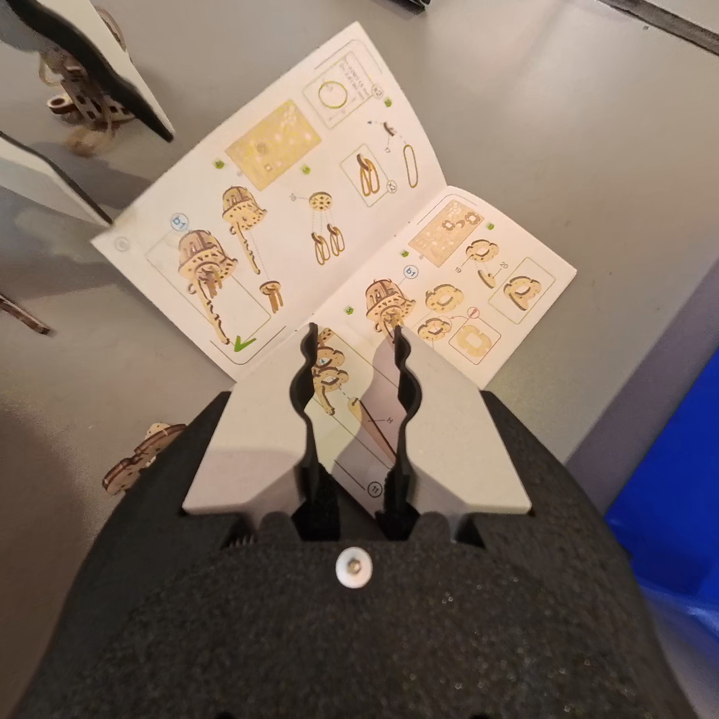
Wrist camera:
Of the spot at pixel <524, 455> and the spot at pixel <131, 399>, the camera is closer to the spot at pixel <524, 455>.
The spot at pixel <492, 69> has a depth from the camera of 8.2 in.
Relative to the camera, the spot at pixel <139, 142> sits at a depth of 7.4 in.
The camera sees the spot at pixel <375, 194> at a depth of 6.3 in.
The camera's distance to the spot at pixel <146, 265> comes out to 5.3 in.
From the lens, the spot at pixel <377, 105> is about 5.8 in away.
